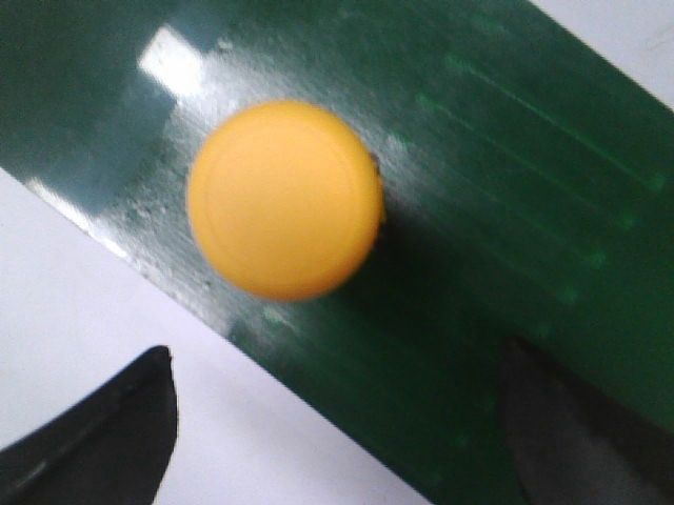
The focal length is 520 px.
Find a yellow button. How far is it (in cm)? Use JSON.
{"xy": [286, 197], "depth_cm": 8.7}
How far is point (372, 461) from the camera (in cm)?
24.8
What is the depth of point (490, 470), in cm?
17.4
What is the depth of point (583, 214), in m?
0.170
